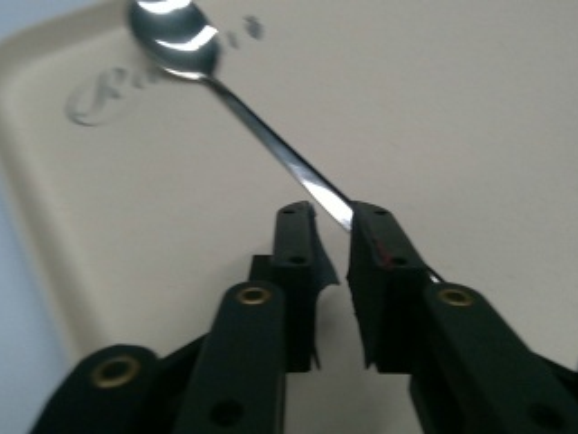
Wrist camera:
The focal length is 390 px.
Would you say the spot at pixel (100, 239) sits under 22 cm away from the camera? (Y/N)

Y

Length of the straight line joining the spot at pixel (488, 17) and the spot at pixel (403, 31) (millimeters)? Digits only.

48

